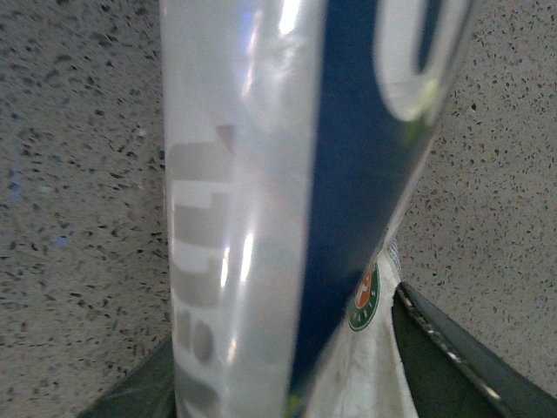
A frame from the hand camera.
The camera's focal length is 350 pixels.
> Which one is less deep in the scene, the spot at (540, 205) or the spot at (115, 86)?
spot at (115, 86)
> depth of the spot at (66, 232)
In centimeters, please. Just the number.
10.2
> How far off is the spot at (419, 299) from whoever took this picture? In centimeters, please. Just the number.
8.7
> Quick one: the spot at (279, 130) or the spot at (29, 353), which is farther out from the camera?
spot at (29, 353)
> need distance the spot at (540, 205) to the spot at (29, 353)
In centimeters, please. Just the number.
23.3
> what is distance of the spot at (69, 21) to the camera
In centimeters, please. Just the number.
9.8
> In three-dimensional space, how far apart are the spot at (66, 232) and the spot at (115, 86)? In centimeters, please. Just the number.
4.6
